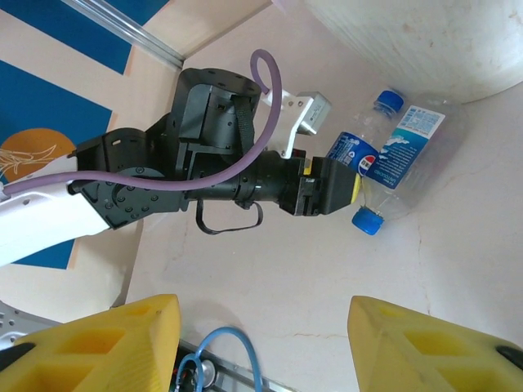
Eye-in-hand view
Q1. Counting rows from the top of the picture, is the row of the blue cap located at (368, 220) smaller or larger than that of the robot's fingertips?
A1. smaller

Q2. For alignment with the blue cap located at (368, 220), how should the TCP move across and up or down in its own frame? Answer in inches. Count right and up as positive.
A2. (+4.5, -4.4)

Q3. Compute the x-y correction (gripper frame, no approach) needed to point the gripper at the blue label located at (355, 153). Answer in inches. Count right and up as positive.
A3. (+4.2, -2.0)

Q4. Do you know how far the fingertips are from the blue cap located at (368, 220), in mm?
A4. 285

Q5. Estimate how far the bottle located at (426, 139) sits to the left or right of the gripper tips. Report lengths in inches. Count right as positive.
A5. +6.5

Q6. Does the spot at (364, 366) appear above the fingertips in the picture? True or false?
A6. false

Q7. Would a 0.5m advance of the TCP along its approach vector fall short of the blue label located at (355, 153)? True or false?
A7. false

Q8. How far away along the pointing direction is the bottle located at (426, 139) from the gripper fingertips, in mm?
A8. 247

